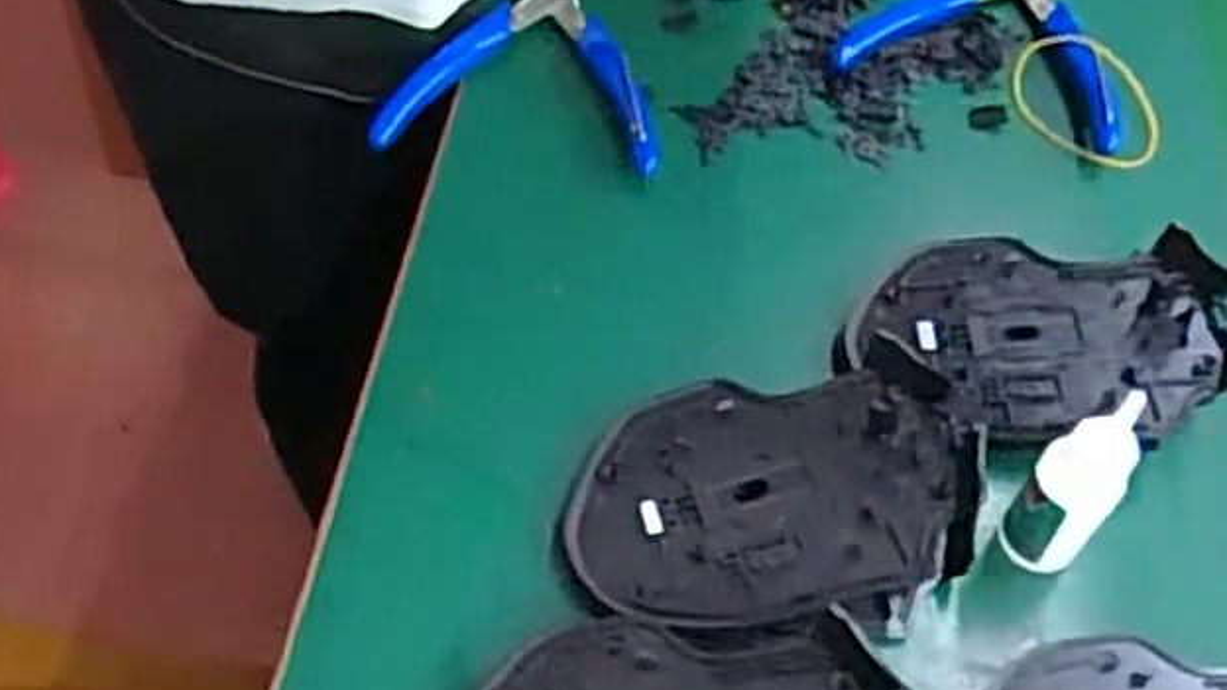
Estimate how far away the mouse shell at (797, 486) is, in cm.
36.9
